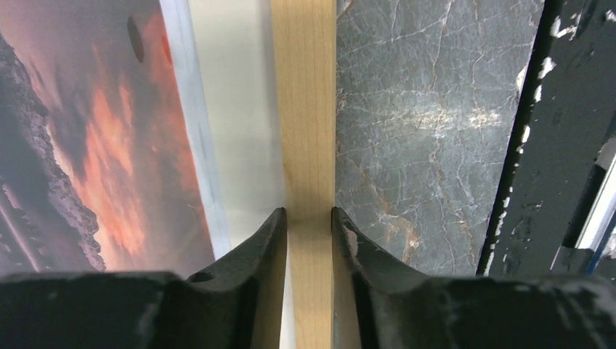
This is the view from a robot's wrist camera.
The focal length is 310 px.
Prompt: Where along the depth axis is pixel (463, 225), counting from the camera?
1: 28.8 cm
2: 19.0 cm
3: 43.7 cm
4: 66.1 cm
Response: 2: 19.0 cm

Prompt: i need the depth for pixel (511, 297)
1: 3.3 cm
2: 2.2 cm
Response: 1: 3.3 cm

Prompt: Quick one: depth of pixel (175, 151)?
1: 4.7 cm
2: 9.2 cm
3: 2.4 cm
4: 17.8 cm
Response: 4: 17.8 cm

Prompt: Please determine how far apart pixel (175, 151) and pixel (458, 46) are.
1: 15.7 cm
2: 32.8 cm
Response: 1: 15.7 cm

